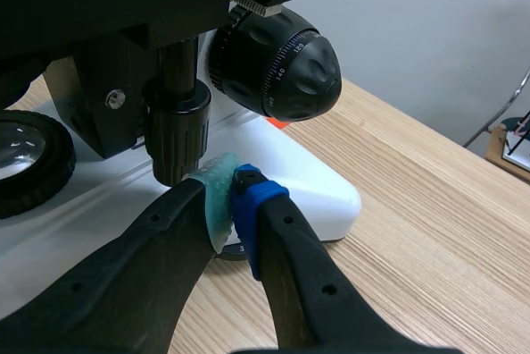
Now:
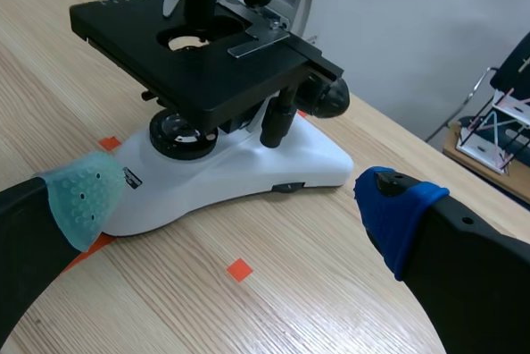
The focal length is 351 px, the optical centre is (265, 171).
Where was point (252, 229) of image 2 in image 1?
hidden
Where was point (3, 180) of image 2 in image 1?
out of view
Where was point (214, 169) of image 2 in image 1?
[60, 234]
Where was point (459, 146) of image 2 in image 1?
[507, 154]
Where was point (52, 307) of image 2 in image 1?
out of view
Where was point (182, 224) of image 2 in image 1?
hidden
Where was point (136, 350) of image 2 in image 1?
out of view
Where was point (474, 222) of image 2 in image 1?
on the gripper
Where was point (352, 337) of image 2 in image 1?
out of view
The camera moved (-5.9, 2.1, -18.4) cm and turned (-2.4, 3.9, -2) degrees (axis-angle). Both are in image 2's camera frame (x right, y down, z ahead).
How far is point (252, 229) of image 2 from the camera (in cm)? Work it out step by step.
Match in image 1: hidden, so can't triangulate
Estimated depth ≈ 37.5 cm
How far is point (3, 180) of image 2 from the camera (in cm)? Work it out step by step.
Match in image 1: out of view, so can't triangulate
Estimated depth ≈ 33.9 cm
